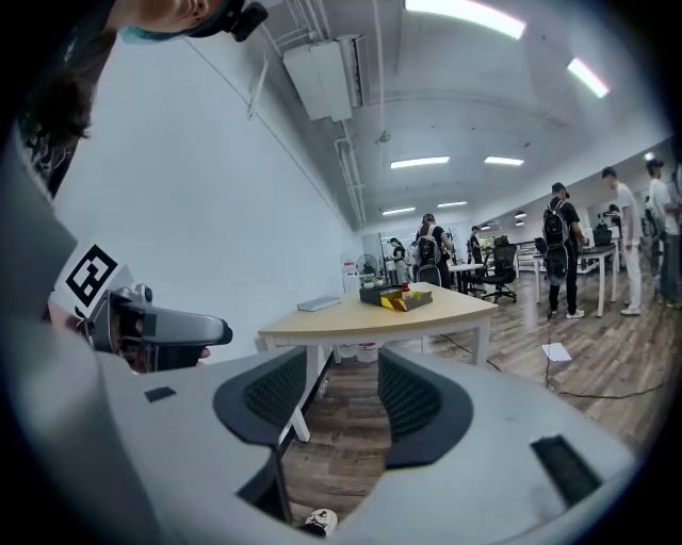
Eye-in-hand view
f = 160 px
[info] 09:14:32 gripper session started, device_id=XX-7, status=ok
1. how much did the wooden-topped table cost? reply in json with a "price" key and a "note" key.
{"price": null, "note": "can't tell the price from a photo"}
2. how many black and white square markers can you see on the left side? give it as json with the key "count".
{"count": 1}
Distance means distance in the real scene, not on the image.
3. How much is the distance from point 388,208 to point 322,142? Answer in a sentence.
As the crow flies, point 388,208 to point 322,142 is 10.9 feet.
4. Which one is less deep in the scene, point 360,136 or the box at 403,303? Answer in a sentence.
Measured from the camera, the closer of point 360,136 and the box at 403,303 is the box at 403,303.
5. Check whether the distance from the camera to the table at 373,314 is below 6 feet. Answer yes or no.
yes
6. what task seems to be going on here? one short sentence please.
someone seems to be using hand-held grippers near a table with an open box on it, maybe to record a handling demo.
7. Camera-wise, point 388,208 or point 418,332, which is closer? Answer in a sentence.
Between point 388,208 and point 418,332, the one more in the foreground is point 418,332.
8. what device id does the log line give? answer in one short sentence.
the device id in the log is XX-7.
